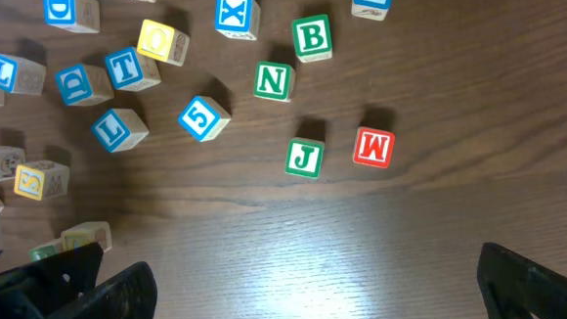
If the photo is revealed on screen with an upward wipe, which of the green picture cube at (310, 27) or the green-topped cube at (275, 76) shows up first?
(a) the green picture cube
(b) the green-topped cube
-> (b) the green-topped cube
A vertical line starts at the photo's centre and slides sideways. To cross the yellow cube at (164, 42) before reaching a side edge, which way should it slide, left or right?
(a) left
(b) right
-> (a) left
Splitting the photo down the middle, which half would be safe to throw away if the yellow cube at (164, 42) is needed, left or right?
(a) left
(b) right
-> (b) right
